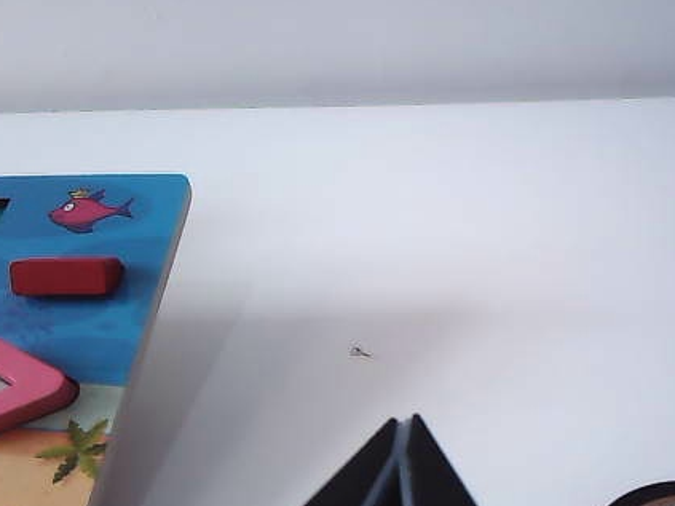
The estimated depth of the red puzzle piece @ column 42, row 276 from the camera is 24 centimeters.
